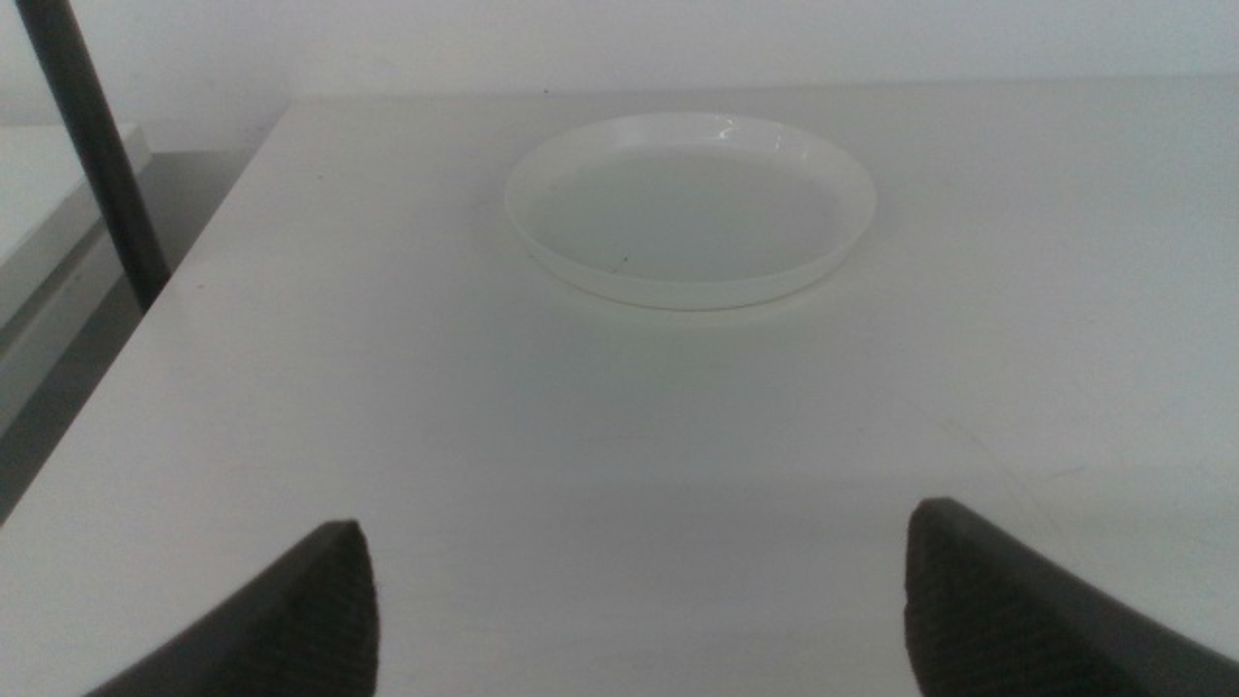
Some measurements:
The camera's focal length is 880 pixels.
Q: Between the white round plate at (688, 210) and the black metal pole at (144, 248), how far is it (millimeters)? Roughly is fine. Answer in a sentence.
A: As the crow flies, the black metal pole at (144, 248) to the white round plate at (688, 210) is 263 millimeters.
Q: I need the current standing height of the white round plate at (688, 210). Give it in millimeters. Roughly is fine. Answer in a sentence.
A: As it sits, the white round plate at (688, 210) is 17 millimeters tall.
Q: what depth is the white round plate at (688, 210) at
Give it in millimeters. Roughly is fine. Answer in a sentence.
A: In camera coordinates, the white round plate at (688, 210) has a depth of 459 millimeters.
